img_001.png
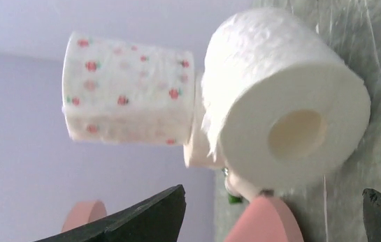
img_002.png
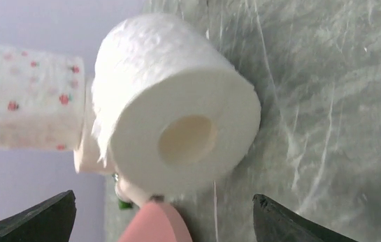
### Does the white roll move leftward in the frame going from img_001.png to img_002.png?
yes

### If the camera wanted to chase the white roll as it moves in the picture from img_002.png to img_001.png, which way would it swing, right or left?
right

